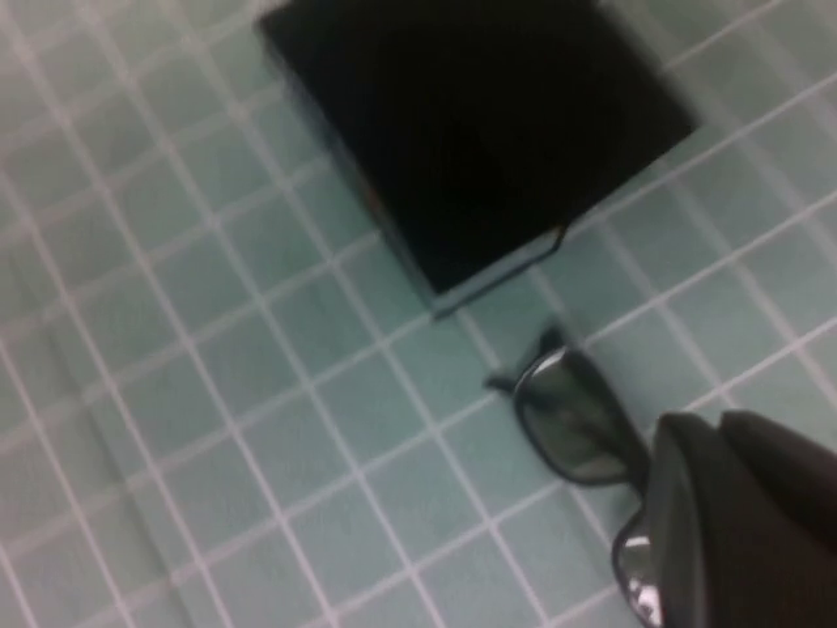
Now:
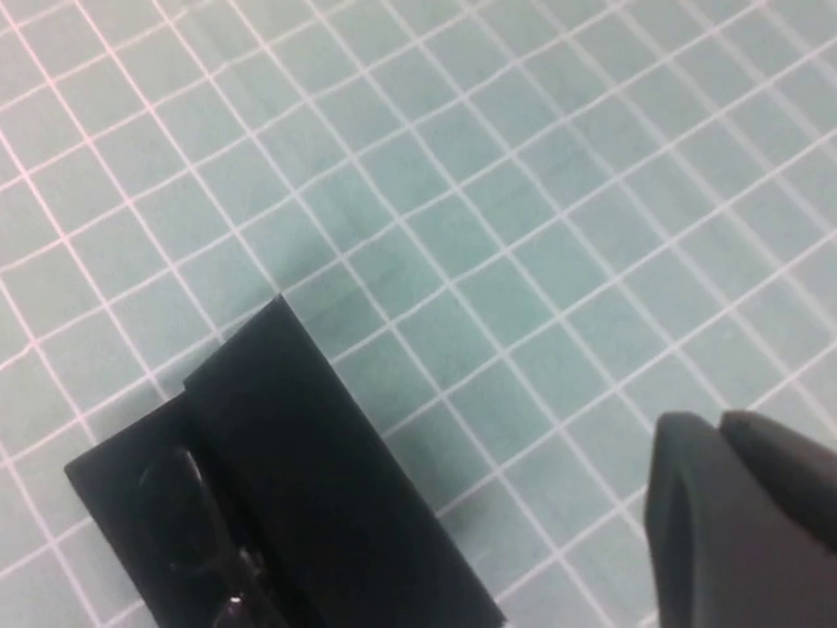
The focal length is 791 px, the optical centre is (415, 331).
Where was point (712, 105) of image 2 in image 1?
out of view
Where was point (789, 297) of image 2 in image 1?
out of view
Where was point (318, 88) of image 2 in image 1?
out of view
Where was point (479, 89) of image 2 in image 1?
out of view
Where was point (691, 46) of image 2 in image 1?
out of view
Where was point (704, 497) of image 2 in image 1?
on the gripper
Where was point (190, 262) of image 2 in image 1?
out of view
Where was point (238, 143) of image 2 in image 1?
out of view
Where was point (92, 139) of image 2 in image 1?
out of view
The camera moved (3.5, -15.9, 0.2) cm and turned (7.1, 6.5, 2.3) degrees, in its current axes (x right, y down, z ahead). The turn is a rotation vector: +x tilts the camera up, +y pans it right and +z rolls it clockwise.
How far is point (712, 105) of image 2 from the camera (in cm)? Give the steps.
Same point in image 1: out of view, so can't triangulate
Estimated depth ≈ 54.1 cm
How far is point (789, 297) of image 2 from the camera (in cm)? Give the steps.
Same point in image 1: out of view, so can't triangulate
Estimated depth ≈ 49.1 cm
